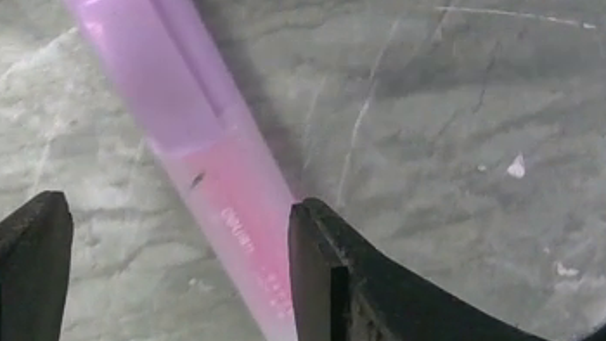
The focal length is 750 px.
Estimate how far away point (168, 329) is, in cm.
21.0
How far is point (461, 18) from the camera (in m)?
0.16
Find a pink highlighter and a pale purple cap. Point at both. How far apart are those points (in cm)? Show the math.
Pink highlighter: pixel (225, 179), depth: about 16.6 cm
Pale purple cap: pixel (128, 21), depth: about 14.7 cm
Difference across the image: about 3.8 cm
Depth difference = 16.6 - 14.7 = 1.9 cm
Total distance = sqrt(difference across the image^2 + depth difference^2) = sqrt(3.8^2 + 1.9^2) = 4.2 cm
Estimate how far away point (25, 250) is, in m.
0.11
